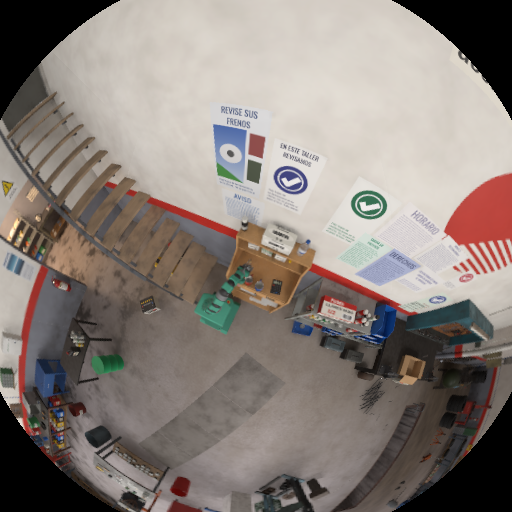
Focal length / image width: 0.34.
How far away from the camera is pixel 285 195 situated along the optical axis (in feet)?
3.422

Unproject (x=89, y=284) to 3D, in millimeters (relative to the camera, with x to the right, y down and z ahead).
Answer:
(-3590, 614, 2511)

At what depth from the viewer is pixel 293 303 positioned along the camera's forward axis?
2781 mm

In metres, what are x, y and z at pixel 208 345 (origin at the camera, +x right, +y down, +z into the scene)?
(-0.740, 1.394, 2.409)

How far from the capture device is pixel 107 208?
1.413 meters

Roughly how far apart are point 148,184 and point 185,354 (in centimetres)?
246.9

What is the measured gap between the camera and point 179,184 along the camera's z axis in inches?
54.50

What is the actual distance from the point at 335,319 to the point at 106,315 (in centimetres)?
379.3

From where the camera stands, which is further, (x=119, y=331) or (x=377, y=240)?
(x=119, y=331)

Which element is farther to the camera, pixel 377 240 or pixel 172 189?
pixel 172 189

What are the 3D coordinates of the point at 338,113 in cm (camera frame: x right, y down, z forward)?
(33.3, -57.5, 48.2)

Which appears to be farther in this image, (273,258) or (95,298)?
(95,298)

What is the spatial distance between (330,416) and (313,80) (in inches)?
157.34

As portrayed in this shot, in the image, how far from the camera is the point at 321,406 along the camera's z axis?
2.053 meters

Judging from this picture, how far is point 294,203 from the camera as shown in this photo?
1.070m

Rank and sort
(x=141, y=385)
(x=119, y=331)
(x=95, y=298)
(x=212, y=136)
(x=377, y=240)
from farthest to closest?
(x=95, y=298), (x=119, y=331), (x=141, y=385), (x=377, y=240), (x=212, y=136)

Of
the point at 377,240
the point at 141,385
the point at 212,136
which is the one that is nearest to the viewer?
the point at 212,136

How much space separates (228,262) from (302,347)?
1.830m

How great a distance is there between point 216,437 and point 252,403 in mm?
981

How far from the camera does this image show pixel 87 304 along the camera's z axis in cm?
234.2

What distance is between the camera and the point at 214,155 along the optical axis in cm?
95.9

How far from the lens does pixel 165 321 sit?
97.68 inches

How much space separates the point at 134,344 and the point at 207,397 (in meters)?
1.523
